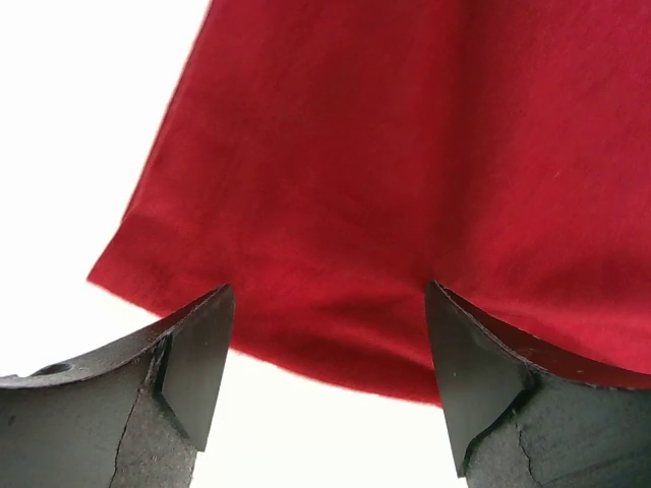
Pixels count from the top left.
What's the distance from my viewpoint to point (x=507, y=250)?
145mm.

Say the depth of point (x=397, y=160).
136mm.

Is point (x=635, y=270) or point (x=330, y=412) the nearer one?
Point (x=635, y=270).

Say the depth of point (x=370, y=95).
126mm.

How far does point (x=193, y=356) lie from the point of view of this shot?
106mm.

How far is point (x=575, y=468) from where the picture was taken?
61mm.

